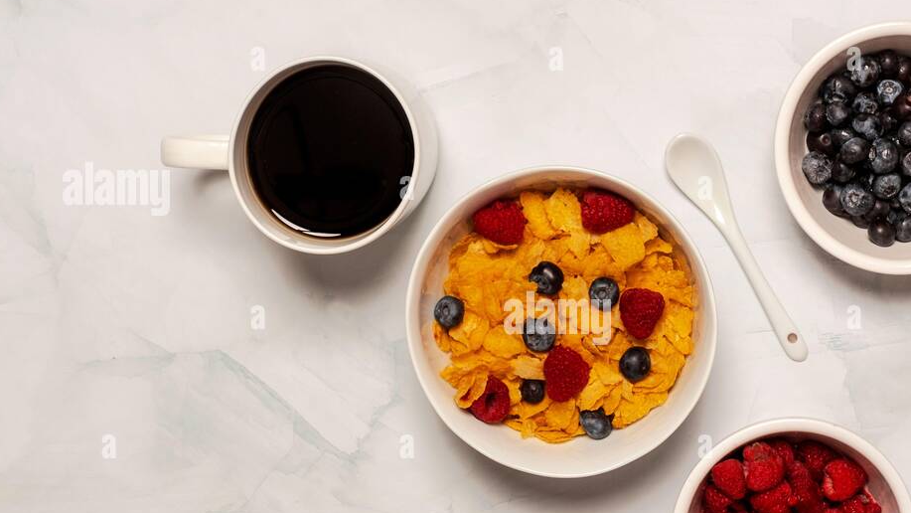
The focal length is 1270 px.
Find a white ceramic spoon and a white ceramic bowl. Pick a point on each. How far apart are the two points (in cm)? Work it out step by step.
White ceramic spoon: pixel (716, 207), depth ≈ 61.7 cm
White ceramic bowl: pixel (504, 435), depth ≈ 59.8 cm
Offset across the image ≈ 15.0 cm
Depth offset = 61.7 - 59.8 = 1.9 cm
Straight-line distance = √(offset across the image² + depth offset²) = √(15.0² + 1.9²) = 15.1 cm
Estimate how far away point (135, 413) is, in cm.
65.1
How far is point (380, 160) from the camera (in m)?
0.584
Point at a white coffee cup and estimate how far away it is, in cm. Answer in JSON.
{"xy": [239, 166], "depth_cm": 57.3}
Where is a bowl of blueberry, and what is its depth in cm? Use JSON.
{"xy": [900, 148], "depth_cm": 58.8}
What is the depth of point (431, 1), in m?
0.625
